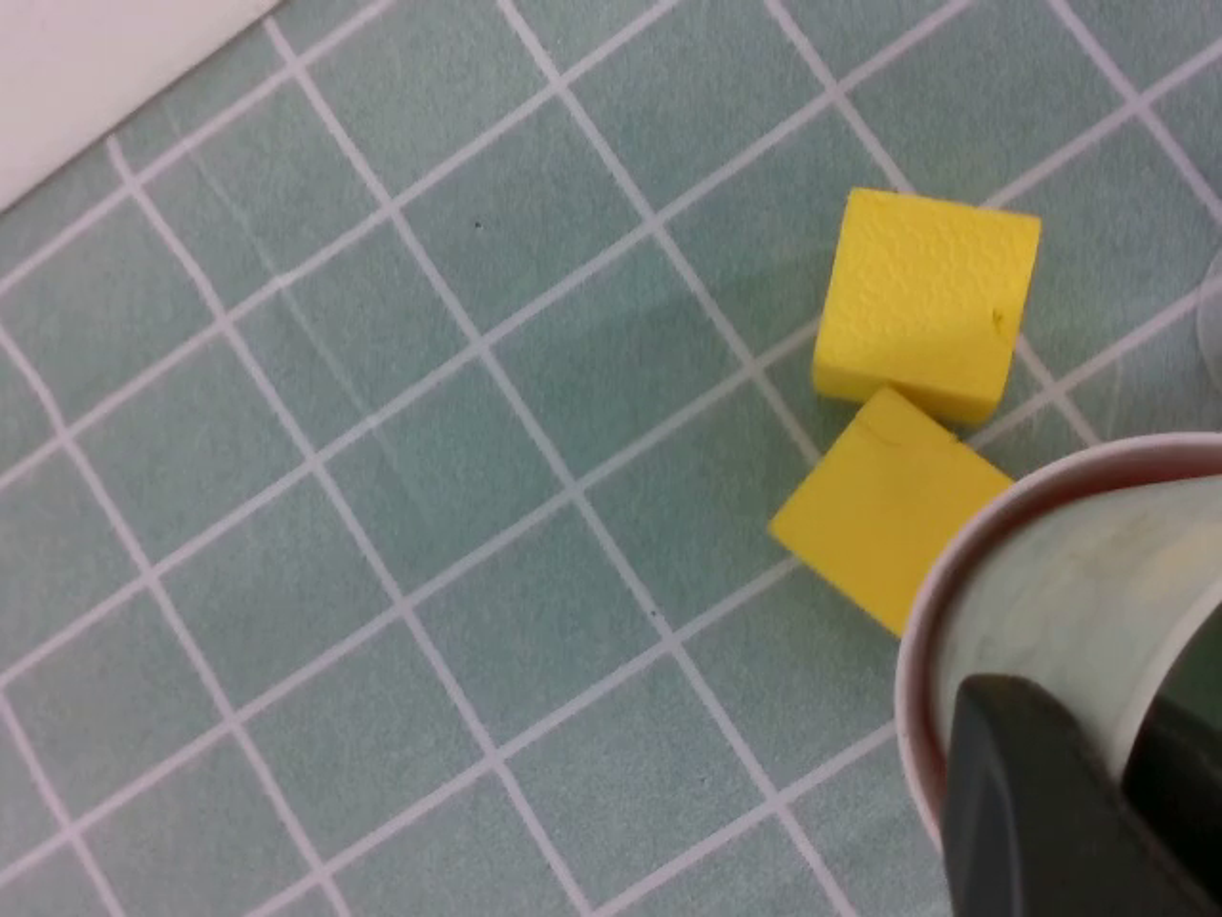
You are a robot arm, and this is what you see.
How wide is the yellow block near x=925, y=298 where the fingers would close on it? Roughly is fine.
4 centimeters
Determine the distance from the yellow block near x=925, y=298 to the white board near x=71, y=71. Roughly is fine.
22 centimeters
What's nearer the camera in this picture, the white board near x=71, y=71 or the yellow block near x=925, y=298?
The yellow block
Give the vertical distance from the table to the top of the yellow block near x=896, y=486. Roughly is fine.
4 centimeters
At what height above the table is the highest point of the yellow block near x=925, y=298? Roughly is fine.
4 centimeters
